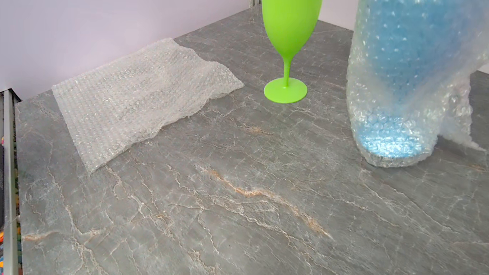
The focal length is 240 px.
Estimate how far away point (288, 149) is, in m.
0.343
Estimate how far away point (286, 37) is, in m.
0.336
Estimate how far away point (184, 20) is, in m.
0.662
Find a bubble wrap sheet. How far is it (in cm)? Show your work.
Position in the image: (120, 101)
Endpoints: (69, 131), (199, 57)
Span in the image = √((199 - 69)² + (131 - 57)²) = 150 px
Real span ≈ 30.6 cm
Distance from the camera = focal length · real span / span in the image = 240 · 30.6 / 150 = 49.0 cm
